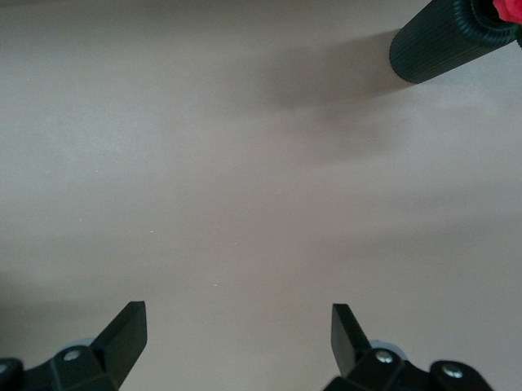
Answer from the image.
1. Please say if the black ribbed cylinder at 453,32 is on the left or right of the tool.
right
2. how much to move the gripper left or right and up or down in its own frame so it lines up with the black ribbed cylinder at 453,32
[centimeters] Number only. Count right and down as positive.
[23.6, -22.7]
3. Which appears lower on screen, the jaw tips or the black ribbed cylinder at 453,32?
the jaw tips
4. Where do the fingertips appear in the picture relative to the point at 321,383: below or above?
above
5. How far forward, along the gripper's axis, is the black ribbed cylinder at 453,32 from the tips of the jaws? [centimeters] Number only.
22.7
